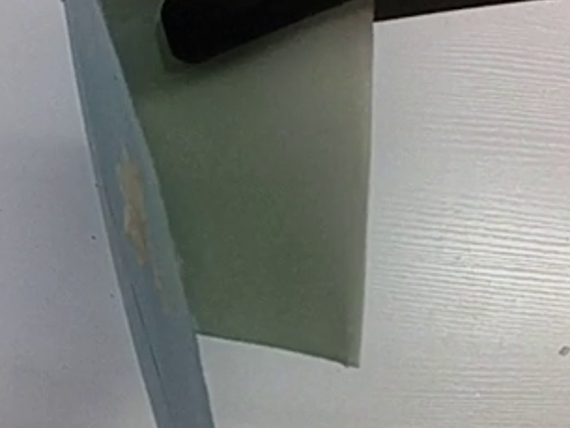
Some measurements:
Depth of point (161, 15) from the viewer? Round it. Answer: roughly 13 centimetres
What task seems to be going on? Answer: Possibly handling a flat greenish piece; unclear
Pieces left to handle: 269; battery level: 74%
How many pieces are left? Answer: There are 269 pieces left to handle.
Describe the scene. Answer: A flat greenish piece lies on a white surface with a fine wood-grain texture. A blue-grey strip with a worn, tan patch runs along its left side. A dark, rounded object reaches in at the top.
